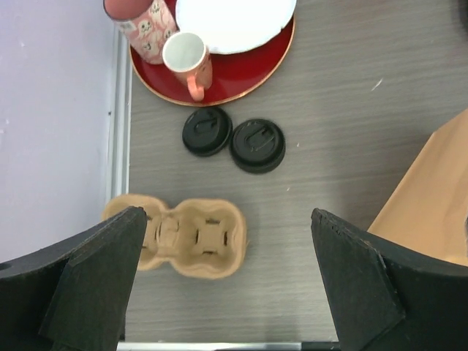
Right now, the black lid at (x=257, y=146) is 297 mm from the gripper tips.
